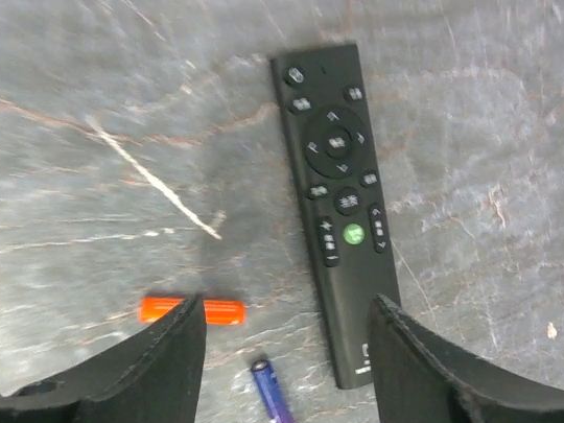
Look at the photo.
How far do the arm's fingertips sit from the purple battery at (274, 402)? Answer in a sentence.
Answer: The separation between the fingertips and the purple battery at (274, 402) measures 7.7 cm.
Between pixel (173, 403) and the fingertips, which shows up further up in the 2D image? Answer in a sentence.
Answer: The fingertips are further up in the 2D image.
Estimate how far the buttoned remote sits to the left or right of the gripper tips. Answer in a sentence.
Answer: The left/right gap between the gripper fingers and the buttoned remote measures 2.2 cm right.
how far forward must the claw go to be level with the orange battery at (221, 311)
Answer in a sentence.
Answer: The orange battery at (221, 311) lies ahead of the gripper tips, along the gripper axis, by 1.9 cm.
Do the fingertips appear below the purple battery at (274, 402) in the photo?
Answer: No.
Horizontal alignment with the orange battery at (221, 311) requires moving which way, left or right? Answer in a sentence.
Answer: The orange battery at (221, 311) is positioned to the gripper's left.
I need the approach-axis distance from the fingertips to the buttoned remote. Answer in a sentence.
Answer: In the pointing direction, the distance still to close between the jaws and the buttoned remote is 5.6 cm.
